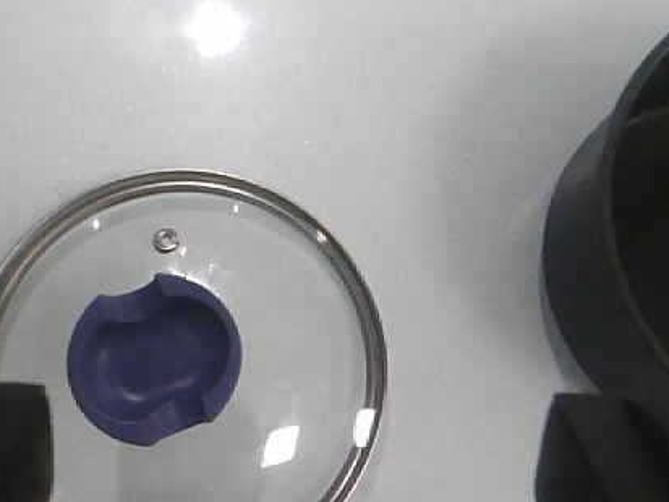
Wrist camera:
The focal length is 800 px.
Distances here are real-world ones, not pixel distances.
Between the spot at (x=170, y=190) and the spot at (x=588, y=5), the distance is 20.8 centimeters.
Between the spot at (x=447, y=240) and the spot at (x=153, y=2), the distance is 17.3 centimeters.
Between the spot at (x=353, y=4) and the spot at (x=245, y=141), the distance is 8.3 centimeters.
Of the spot at (x=447, y=240) and the spot at (x=29, y=462), the more distant from the viewpoint is the spot at (x=447, y=240).
The camera's distance to the spot at (x=588, y=5) comes out to 37.6 centimeters.
Measured from the camera, the spot at (x=170, y=190) is 34.6 centimeters away.
In this image, the depth of the spot at (x=153, y=2) is roughly 36.7 centimeters.
